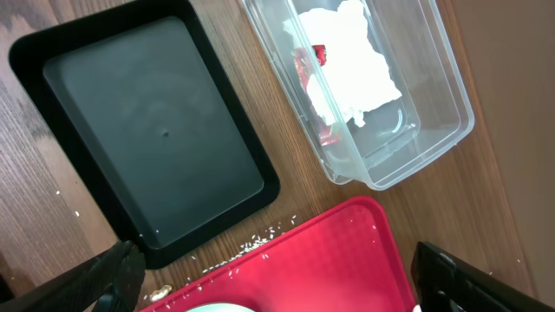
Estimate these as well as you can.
Operator question: is the red serving tray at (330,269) to the gripper's left in this view?
A. Yes B. No
B

Advance the TCP 30 centimetres along its approach direction: would it remain short of the red serving tray?
A. Yes B. No
B

